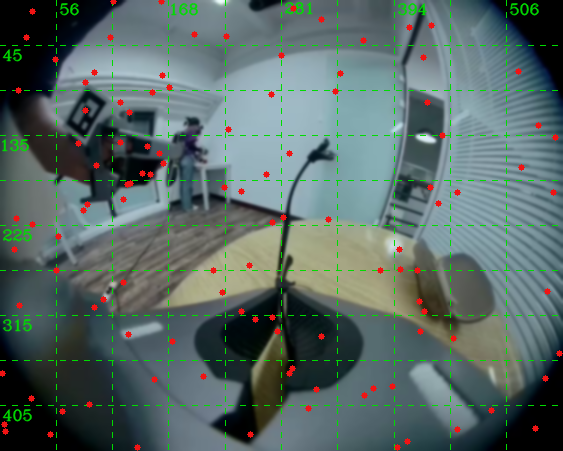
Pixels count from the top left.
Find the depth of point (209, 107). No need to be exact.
2.0 m
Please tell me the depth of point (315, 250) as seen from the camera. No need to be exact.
0.2 m
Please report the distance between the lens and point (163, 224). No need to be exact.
1.5 m
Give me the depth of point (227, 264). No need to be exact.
0.2 m
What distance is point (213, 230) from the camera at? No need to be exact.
1.5 m
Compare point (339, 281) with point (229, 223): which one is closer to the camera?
point (339, 281)
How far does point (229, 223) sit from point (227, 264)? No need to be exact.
1.7 m
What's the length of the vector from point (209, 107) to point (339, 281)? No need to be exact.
3.5 m
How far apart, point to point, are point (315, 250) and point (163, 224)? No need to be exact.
2.2 m
